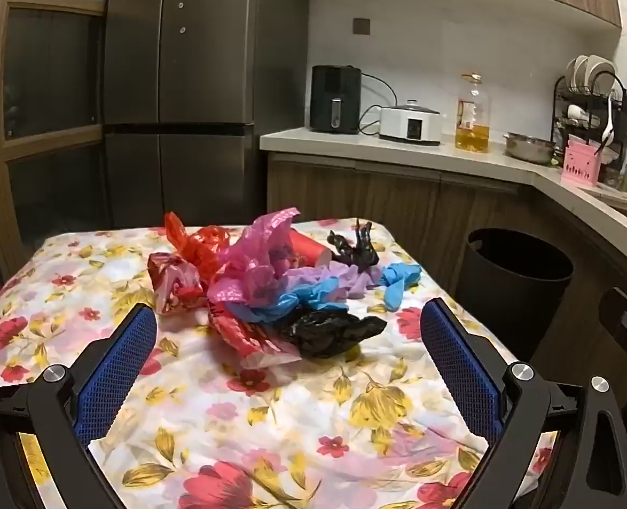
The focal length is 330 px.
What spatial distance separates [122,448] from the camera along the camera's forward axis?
0.212 metres

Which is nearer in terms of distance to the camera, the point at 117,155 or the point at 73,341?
the point at 73,341

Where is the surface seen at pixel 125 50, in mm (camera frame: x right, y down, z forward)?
(-729, -780, 927)

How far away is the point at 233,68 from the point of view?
0.880 metres

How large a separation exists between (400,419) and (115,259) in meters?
0.511

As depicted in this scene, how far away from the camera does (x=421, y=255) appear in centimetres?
113.2

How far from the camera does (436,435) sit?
0.286 meters

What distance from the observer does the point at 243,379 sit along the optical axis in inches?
12.82

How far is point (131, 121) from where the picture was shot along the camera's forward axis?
1.049m

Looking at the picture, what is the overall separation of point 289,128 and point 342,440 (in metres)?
1.302

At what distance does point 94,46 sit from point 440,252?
169.3 cm

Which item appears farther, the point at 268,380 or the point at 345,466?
the point at 268,380

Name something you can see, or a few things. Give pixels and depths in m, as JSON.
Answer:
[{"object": "flowered cloth", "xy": [272, 431], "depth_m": 0.274}, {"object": "black bag", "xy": [330, 329], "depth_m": 0.346}, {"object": "tall fridge", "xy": [197, 36], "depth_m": 0.850}]

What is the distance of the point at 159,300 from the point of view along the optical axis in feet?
1.213

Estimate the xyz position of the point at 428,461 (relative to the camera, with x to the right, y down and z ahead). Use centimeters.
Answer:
(11.6, 20.8, 26.1)

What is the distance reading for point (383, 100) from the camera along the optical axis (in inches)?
55.89

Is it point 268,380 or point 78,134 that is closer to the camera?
point 268,380

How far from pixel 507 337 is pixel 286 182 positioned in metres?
0.897
